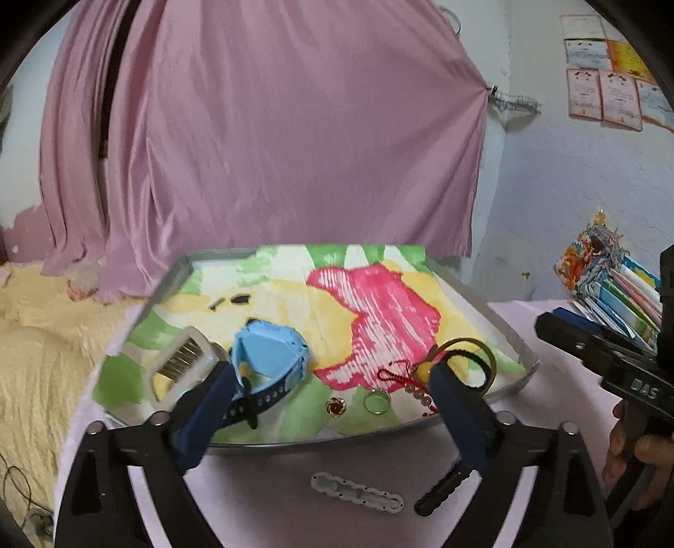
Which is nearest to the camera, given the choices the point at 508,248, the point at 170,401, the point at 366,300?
the point at 170,401

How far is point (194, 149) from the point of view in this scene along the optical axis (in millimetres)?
687

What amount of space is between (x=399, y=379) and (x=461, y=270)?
136.8 cm

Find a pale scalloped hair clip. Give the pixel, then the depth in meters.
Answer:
(356, 493), 0.120 meters

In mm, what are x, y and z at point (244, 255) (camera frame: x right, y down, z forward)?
(-115, -49, 318)

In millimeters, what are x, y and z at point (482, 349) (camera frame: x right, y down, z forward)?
(160, 60, 242)

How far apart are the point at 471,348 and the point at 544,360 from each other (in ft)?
0.39

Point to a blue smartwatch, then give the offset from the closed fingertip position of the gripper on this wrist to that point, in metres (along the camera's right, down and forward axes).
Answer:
(270, 358), offset (-0.045, 0.011, 0.046)

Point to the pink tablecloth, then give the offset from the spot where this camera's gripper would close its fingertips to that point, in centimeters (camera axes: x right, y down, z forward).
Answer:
(270,485), offset (-3.7, 7.8, -1.1)

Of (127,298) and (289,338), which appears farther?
(127,298)

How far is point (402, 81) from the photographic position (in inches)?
29.15

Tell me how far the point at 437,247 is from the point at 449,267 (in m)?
0.27

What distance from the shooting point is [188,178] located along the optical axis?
714mm

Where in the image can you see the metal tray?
(512, 337)

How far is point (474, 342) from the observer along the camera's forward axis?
0.826ft

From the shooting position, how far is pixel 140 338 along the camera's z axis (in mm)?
171

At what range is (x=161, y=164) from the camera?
65.0 centimetres

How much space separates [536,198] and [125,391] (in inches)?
56.55

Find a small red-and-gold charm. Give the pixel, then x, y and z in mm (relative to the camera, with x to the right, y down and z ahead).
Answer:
[336,406], at (2, 81, 175)

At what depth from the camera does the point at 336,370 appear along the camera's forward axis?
0.21m

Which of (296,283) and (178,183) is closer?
(296,283)

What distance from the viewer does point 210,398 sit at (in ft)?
0.26

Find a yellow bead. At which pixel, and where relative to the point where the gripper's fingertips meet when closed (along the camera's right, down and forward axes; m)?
(421, 371), offset (0.069, 0.026, 0.057)
